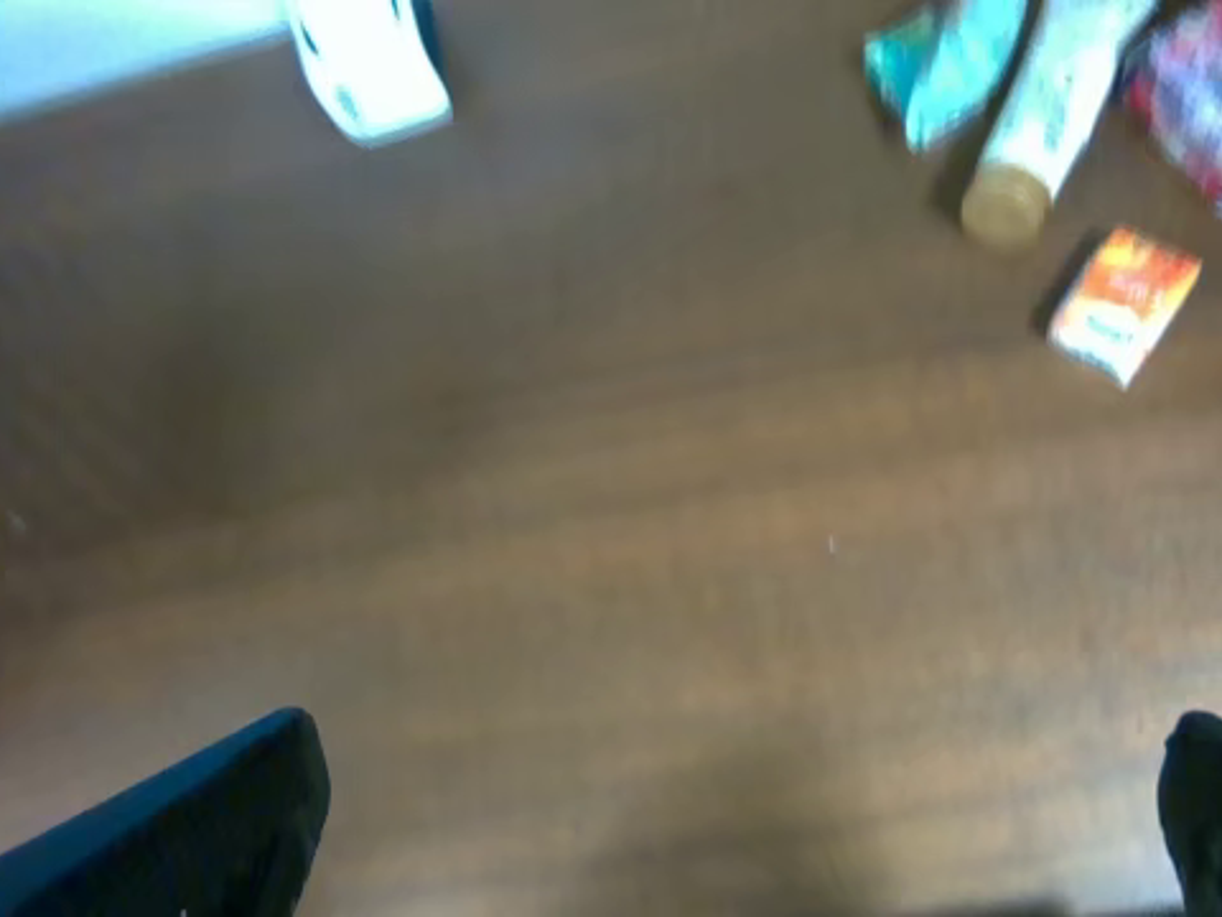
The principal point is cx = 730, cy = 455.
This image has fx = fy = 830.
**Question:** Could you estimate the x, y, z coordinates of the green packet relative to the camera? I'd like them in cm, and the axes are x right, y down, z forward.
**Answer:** [12.7, -24.3, 50.4]

